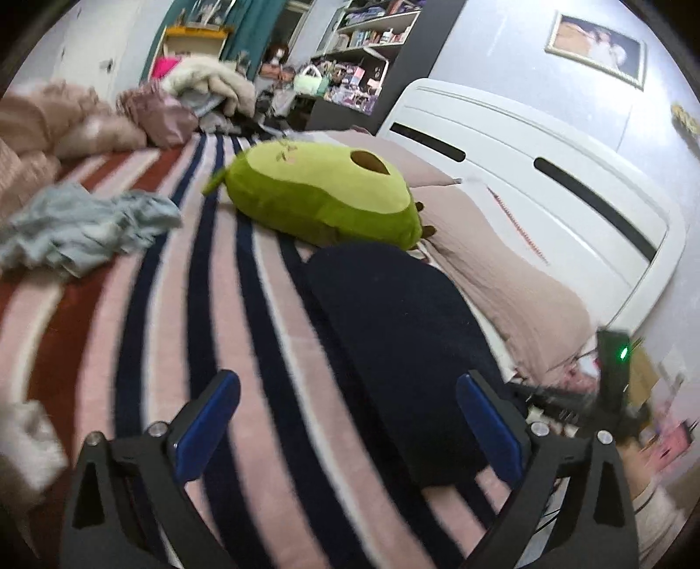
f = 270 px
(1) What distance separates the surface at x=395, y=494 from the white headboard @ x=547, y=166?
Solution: About 102.5 centimetres, straight-line.
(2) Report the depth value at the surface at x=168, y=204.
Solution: 33.6 centimetres or so.
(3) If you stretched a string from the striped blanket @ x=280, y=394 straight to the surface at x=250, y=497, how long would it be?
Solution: Around 9.9 centimetres.
